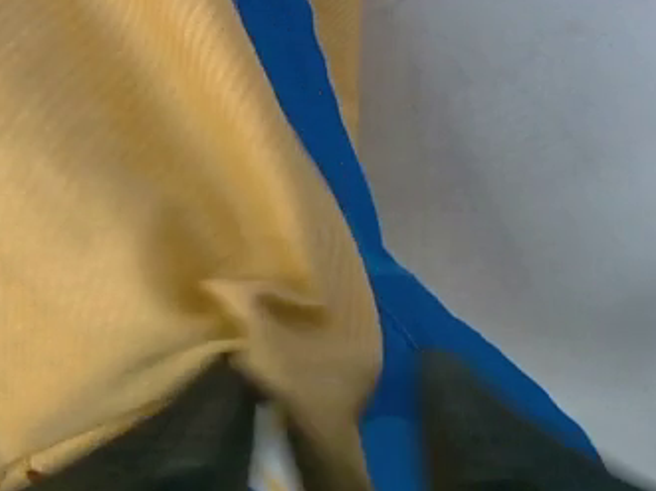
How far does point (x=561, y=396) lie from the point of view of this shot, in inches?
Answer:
13.7in
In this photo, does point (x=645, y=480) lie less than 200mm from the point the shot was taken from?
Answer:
no
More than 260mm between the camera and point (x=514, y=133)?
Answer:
yes
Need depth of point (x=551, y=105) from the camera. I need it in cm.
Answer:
34.6cm
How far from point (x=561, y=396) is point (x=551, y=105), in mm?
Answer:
131mm
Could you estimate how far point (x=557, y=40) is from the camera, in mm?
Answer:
345mm
